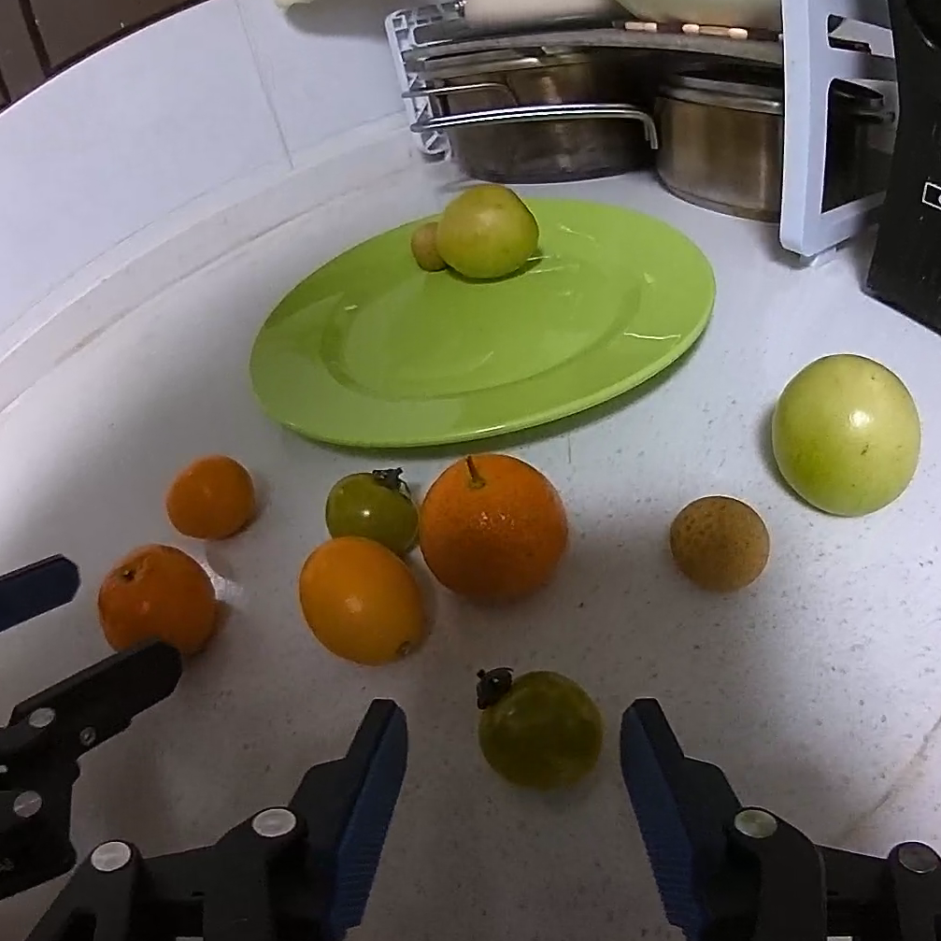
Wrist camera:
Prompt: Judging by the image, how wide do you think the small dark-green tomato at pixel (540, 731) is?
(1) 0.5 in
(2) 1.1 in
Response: 2

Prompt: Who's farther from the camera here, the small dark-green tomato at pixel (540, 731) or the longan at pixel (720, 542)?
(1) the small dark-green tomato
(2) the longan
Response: 2

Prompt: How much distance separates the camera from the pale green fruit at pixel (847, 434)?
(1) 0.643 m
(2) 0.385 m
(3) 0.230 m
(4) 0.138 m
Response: 4

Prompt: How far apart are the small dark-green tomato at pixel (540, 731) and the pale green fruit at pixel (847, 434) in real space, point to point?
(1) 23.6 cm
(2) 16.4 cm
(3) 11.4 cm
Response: 3

